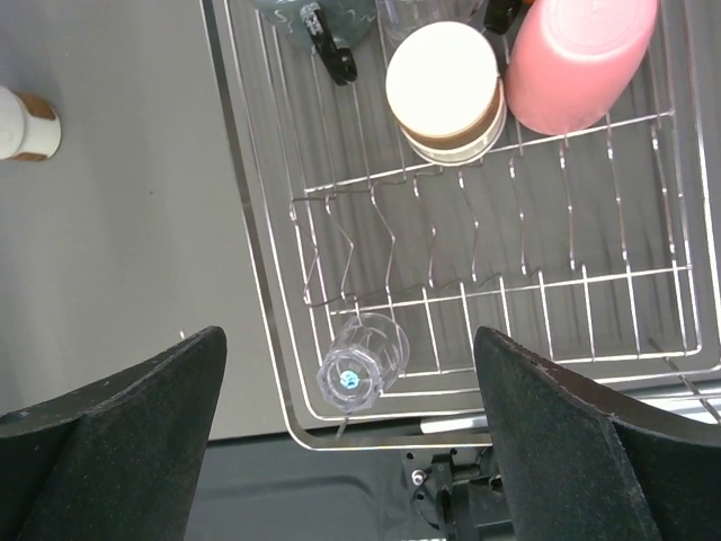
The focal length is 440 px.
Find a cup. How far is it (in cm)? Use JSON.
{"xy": [579, 50], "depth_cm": 21.3}
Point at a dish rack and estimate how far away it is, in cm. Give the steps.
Pixel: (569, 242)
Edge pixels: (247, 231), (709, 188)
Span in pixels = √((709 − 247)² + (231 − 188)²) = 464 px
Actual span ≈ 38.0 cm
Depth = focal length × actual span / span in pixels = 440 × 38.0 / 464 = 36.0 cm
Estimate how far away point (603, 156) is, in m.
0.34
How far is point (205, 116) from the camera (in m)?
0.42
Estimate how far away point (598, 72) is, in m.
0.22
